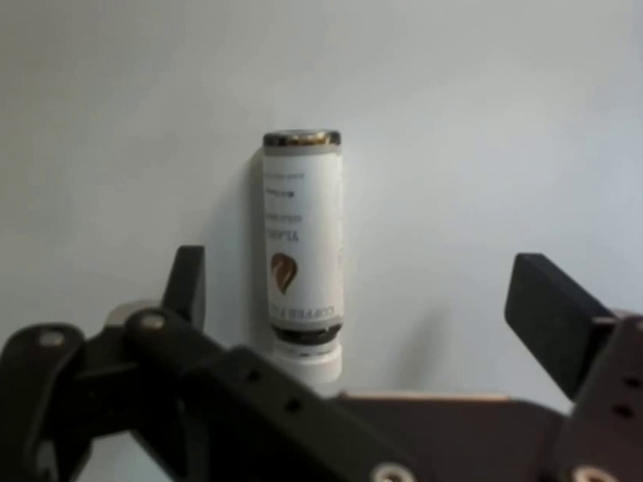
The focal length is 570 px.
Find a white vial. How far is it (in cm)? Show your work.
Position in the image: (300, 159)
Opposite edges: (265, 257), (341, 256)
Span in pixels = sqrt((341 - 265)^2 + (257 - 256)^2) = 76 px
Actual span: about 2.2 cm
Distance = focal length * actual span / span in pixels = 570 * 2.2 / 76 = 16.5 cm
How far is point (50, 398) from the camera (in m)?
0.093
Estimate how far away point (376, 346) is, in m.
0.198
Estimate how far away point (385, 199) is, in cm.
19.0
